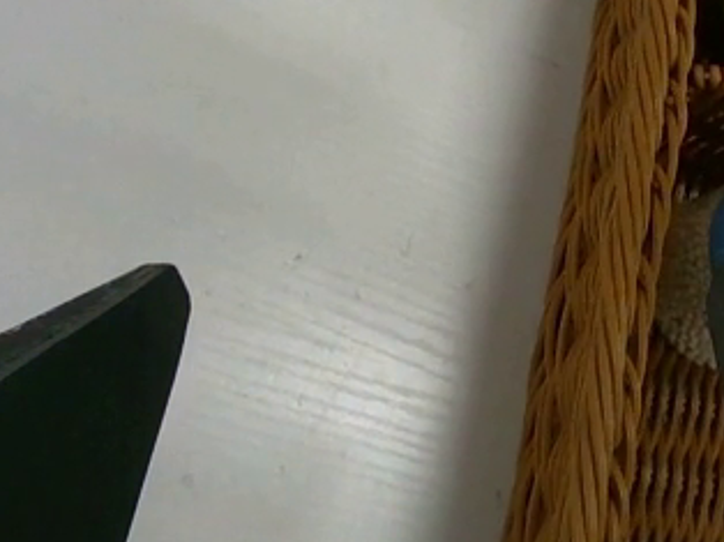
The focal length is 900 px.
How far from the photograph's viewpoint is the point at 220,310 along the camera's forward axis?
0.264m

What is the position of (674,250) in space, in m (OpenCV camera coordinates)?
(0.097, -0.006, 0.272)

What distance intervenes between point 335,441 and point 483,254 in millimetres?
74

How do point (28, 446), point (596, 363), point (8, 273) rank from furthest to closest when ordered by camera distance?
point (8, 273), point (596, 363), point (28, 446)

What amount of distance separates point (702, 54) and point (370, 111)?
0.424 feet

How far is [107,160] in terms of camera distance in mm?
265

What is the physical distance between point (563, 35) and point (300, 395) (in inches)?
6.21

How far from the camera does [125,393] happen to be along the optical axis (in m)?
0.135

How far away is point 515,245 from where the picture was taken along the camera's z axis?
0.956ft

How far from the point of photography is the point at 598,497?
216 millimetres

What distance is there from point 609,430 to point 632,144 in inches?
3.11

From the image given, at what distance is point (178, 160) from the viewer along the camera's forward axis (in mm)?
270

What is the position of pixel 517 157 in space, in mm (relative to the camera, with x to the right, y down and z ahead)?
(53, -38, 298)

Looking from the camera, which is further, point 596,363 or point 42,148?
point 42,148

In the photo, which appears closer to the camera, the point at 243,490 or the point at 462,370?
the point at 243,490

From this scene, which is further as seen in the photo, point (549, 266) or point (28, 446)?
point (549, 266)

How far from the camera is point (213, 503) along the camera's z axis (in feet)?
0.831

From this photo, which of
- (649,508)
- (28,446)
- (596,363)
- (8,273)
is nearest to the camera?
(28,446)

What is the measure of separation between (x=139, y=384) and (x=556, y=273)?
0.173 meters

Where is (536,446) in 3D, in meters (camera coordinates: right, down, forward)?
(0.051, 0.051, 0.263)

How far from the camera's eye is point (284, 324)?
26.8cm

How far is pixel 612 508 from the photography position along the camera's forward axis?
0.218 meters

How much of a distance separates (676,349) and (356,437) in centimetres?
10.8
